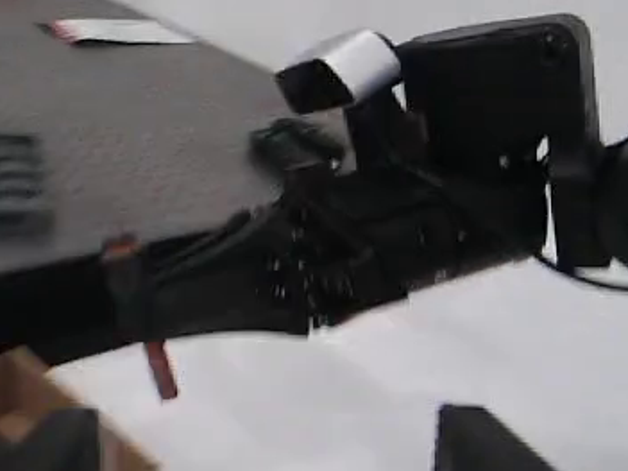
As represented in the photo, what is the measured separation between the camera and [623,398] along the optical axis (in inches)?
28.73

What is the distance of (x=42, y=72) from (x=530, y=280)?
0.643 m

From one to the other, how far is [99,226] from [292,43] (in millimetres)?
582

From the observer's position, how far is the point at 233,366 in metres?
0.682

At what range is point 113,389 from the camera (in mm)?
632

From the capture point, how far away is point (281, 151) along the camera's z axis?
917 millimetres

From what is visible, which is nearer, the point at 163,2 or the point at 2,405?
the point at 2,405

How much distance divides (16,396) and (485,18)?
66.6 centimetres

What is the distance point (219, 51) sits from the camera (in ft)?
4.357

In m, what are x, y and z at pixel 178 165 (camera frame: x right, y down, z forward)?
(-0.139, -0.071, 0.894)

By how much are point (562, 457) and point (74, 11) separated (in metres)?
1.083

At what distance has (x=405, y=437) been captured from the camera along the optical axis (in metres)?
0.637

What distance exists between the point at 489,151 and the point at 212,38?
105.8cm

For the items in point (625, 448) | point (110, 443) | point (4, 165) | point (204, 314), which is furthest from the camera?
point (4, 165)

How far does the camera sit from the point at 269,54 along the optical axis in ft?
4.206

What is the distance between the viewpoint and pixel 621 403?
2.375 ft

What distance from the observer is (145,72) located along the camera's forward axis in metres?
1.176

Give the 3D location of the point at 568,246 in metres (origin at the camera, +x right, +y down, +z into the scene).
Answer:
(0.107, 0.005, 0.382)

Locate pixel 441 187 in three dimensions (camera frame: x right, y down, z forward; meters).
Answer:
(0.054, -0.021, 0.384)

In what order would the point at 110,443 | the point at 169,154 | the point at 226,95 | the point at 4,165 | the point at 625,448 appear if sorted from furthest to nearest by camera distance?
the point at 226,95 → the point at 169,154 → the point at 4,165 → the point at 625,448 → the point at 110,443

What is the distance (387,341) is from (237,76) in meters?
0.588

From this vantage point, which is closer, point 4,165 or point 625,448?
point 625,448
